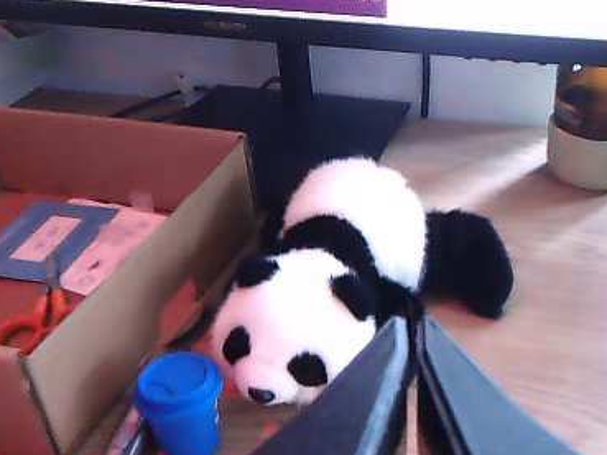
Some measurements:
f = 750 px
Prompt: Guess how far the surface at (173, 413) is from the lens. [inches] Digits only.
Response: 13.0

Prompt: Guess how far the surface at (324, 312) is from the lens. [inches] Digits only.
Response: 13.6

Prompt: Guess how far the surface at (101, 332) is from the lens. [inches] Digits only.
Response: 14.5

